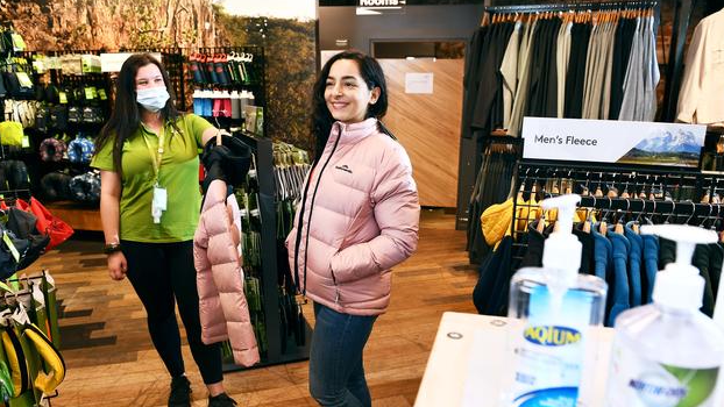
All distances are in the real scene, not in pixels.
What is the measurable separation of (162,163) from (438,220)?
4366 millimetres

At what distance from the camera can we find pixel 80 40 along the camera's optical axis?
5942mm

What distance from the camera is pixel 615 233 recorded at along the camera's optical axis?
1537 mm

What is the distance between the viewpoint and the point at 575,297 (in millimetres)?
640

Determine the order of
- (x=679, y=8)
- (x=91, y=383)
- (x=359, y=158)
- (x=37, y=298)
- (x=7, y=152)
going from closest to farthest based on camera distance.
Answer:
(x=359, y=158)
(x=37, y=298)
(x=91, y=383)
(x=679, y=8)
(x=7, y=152)

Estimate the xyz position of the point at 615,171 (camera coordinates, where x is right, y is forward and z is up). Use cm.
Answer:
(81, 166, 10)

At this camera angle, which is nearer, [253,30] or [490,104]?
[490,104]

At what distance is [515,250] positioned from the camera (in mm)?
1811

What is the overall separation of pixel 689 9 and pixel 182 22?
5004 mm

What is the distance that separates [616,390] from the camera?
1.99 ft

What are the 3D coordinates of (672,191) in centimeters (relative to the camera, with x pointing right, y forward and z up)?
(149, 250, 6)

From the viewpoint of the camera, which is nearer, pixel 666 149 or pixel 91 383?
pixel 666 149

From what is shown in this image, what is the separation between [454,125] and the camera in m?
6.39

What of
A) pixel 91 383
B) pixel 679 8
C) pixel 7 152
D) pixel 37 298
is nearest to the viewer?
pixel 37 298

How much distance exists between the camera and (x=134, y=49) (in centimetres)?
595

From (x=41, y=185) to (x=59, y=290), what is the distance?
185 cm

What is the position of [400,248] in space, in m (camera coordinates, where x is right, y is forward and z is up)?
(0.12, 1.56, -0.13)

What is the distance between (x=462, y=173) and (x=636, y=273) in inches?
172

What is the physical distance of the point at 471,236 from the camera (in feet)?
15.3

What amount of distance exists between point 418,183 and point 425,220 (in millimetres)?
596

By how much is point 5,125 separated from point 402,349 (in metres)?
4.07

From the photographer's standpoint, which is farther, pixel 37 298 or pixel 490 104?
pixel 490 104

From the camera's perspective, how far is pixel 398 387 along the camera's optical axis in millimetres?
2754
